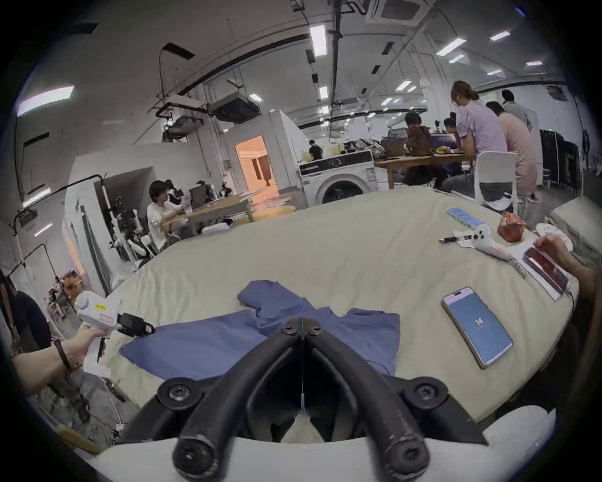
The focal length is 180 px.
Q1. Need the closer of the point at [286, 140] and the point at [308, 221] to the camera.
A1. The point at [308, 221].

Q2. Need the closer of the point at [412, 190] and the point at [285, 105] to the camera.
A2. The point at [412, 190].

Q3. Need the closer of the point at [244, 293] and the point at [339, 158] to the camera.
A3. The point at [244, 293].

Q4. What's the camera's distance to the point at [338, 103]?
A4. 6.15 metres.

Q5. Any idea how far the point at [412, 190] is from the point at [286, 140]?
A5. 5.79 metres.

